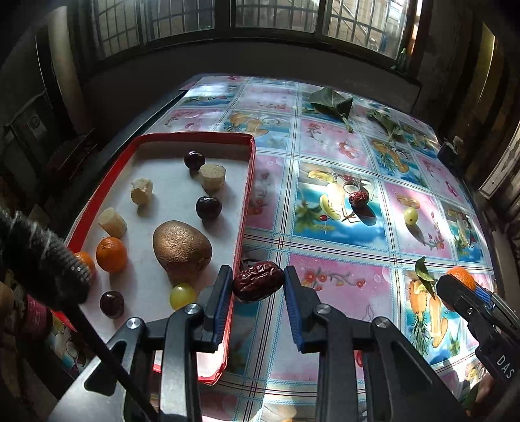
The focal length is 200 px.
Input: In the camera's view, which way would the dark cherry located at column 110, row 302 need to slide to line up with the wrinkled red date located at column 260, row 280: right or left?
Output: right
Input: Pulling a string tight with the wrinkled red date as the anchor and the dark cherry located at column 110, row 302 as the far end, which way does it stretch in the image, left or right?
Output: left
